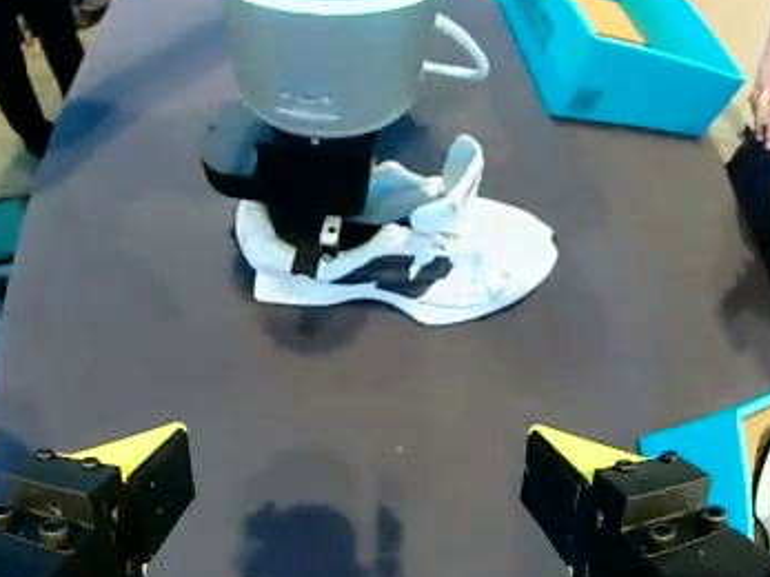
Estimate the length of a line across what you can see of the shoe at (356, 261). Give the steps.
True size ≈ 25.8 cm
Edge pixels: (254, 292), (524, 212)
Size in the image = √((524 − 254)² + (292 − 212)²) = 282 px
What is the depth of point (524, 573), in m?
0.329
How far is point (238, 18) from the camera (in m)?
0.163
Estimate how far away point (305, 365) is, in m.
0.399
